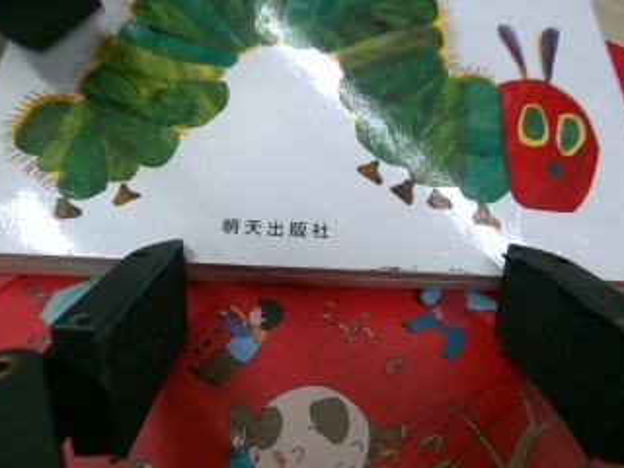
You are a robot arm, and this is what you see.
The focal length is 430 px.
Input: At what distance from the camera does point column 260, row 379 appear?
Output: 9.5cm
Input: Based on this photo, what's the distance between point column 377, row 414 and point column 277, row 155?
Output: 6.1cm
Input: How far off is point column 605, row 215 from whoever took this picture?
Output: 9.4cm
